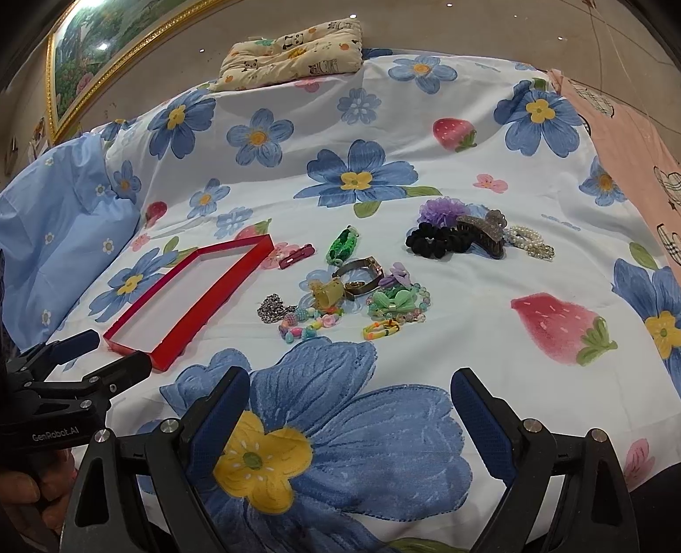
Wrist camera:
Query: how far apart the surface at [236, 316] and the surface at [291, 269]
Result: 109 millimeters.
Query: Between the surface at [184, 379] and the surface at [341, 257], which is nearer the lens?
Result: The surface at [184, 379].
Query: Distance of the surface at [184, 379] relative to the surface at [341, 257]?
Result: 249 millimeters.
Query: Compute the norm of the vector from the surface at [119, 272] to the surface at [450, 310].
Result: 810 millimeters.
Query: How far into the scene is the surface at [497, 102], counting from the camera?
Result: 503 millimeters.
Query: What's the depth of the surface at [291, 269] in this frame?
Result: 388 millimeters.
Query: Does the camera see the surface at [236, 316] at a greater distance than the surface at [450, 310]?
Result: Yep.
